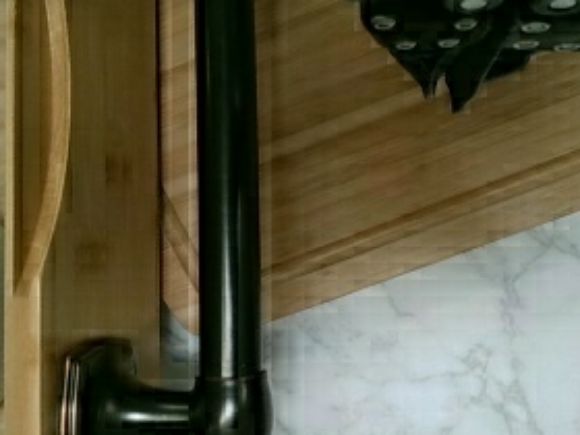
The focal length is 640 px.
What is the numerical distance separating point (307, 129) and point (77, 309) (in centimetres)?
13.1

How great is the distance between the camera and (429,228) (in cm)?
28.7

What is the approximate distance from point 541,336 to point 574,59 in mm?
125

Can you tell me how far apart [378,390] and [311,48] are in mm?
164

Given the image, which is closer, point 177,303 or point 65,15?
point 65,15

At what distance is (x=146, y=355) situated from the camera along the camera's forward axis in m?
0.28

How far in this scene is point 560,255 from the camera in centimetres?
28.5

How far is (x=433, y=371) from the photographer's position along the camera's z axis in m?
0.29

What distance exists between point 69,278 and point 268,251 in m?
0.10

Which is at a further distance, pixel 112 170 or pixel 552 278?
pixel 552 278

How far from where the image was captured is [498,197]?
0.926 feet

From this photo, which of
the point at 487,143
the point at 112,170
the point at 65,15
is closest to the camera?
the point at 65,15

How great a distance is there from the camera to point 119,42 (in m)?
0.27

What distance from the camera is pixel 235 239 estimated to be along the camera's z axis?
0.23 m

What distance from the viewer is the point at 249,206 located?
0.757ft

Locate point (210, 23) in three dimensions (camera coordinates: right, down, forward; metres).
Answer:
(-0.029, -0.070, 0.231)

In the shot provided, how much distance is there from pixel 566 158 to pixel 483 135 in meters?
0.04

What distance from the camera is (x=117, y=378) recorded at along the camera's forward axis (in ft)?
0.73

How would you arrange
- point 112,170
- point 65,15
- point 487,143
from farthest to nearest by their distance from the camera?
point 487,143 > point 112,170 > point 65,15

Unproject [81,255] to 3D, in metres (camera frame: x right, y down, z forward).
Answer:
(-0.073, 0.013, 0.230)

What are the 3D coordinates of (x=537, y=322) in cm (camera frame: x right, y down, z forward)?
(11.2, 4.8, 28.7)

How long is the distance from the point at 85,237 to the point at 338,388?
14.0cm
